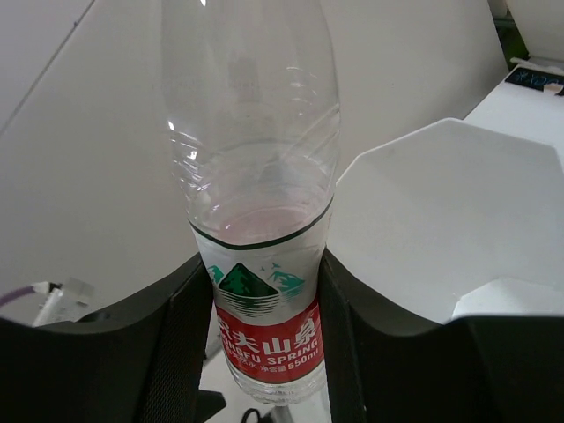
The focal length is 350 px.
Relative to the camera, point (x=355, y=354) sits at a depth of 7.0 cm.
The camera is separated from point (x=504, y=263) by 39.0 cm.
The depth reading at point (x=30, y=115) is 41.5 cm.
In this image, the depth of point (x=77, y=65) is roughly 40.6 cm.
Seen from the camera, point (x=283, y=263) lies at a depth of 11.4 cm.
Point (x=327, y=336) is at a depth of 11.2 cm.
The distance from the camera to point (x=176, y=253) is 61.2 cm.
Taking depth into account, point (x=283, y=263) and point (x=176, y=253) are 53.4 cm apart.
